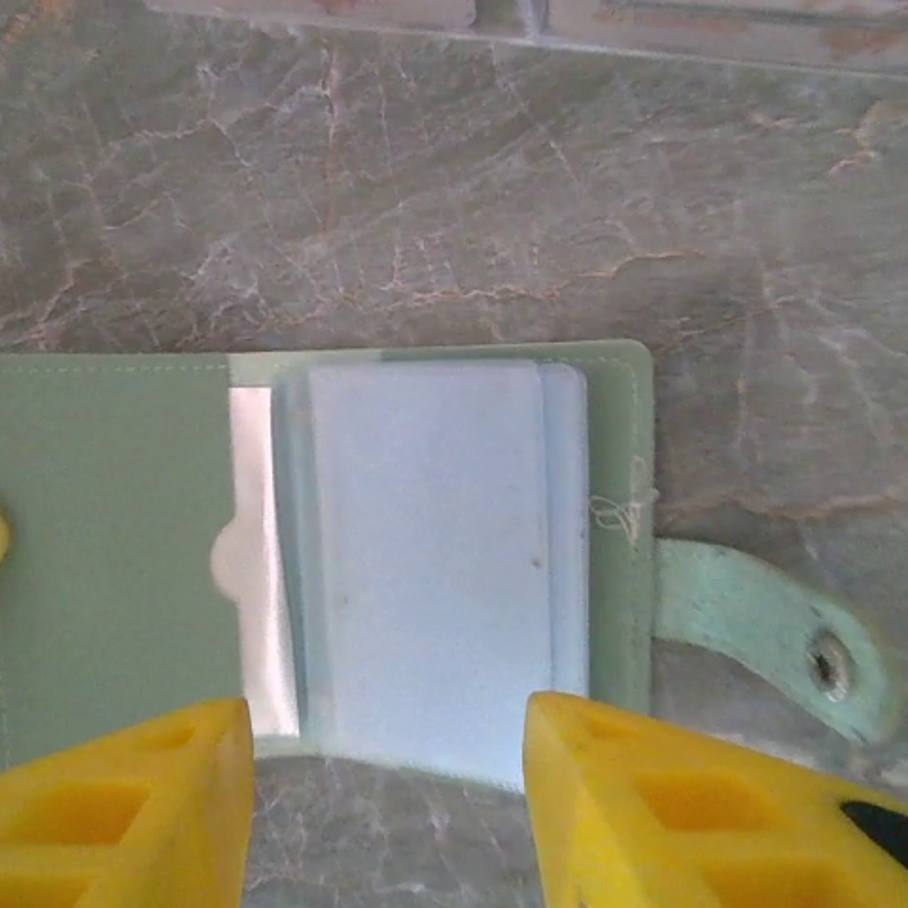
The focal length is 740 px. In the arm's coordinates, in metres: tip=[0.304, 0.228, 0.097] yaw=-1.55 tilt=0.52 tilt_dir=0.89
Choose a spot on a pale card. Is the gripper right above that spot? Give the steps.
Pale card: at (422, 570)
Spot straight below the gripper: (512, 577)
Error right in the image ≈ -0.020 m
Error up in the image ≈ -0.001 m
Image right, in the arm's axes = (cos(yaw), sin(yaw)) = (cos(-1.55), sin(-1.55)) = (0.021, -1.000)
Image up, in the arm's axes = (-sin(yaw), cos(yaw)) = (1.000, 0.021)
Move = error right × image right + error up × image up = -0.020 × (0.021, -1.000) + (-0.001) × (1.000, 0.021) = (-0.001, 0.020) m
New position = tip + move = (0.304, 0.228) + (-0.001, 0.020) = (0.303, 0.248) m
Length of the move = √((-0.001)² + 0.020²) = 0.02002 m
Lined up (within 0.02 m)? 0.02002 ≥ 0.02, so no
